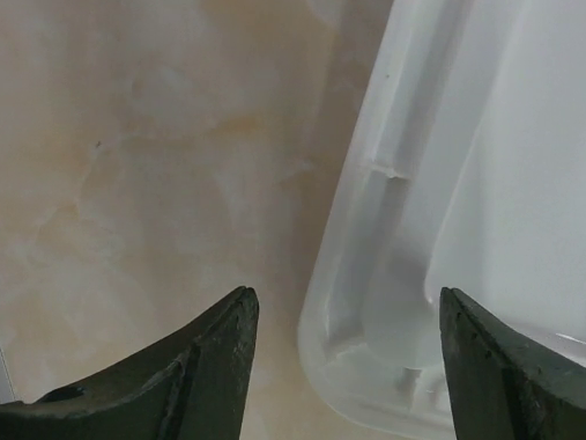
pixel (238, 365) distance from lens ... 4.8 inches
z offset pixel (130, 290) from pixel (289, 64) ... 1.1 inches
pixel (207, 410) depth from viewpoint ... 3.8 inches
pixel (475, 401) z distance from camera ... 3.9 inches
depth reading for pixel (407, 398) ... 6.8 inches
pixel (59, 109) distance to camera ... 6.4 inches
